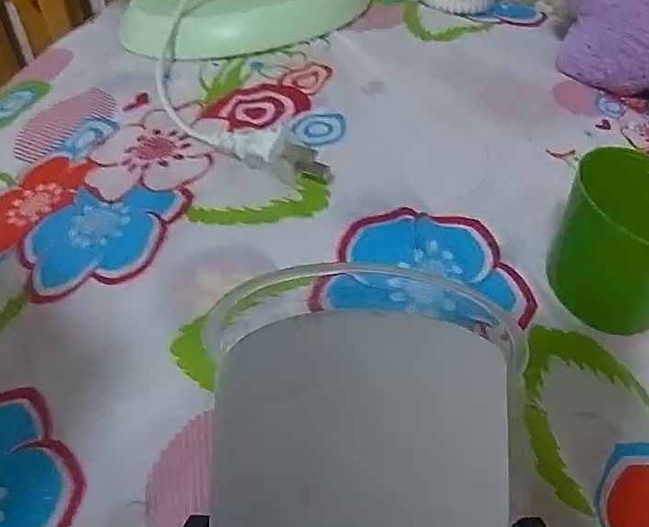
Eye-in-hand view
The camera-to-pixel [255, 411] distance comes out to 0.10 m.
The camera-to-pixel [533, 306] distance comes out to 0.19 m.
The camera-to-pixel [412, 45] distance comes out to 0.32 m.
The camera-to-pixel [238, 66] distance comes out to 0.32 m.
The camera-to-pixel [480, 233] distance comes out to 0.22 m.
